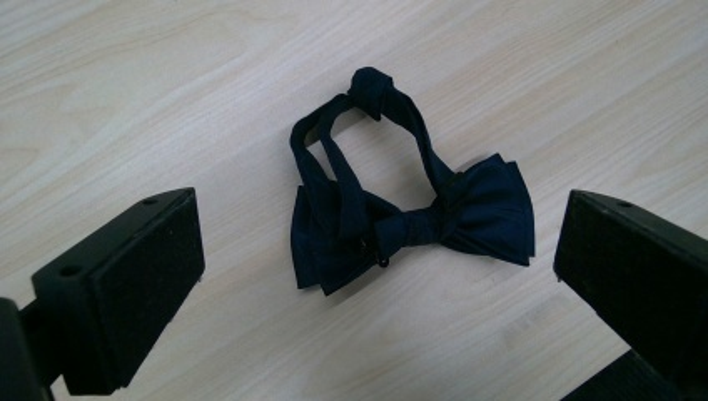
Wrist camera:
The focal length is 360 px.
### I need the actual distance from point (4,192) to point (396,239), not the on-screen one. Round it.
It's about 19 centimetres.

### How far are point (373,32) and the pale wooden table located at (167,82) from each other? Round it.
Approximately 11 centimetres.

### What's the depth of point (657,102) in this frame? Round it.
I'd estimate 19 centimetres.

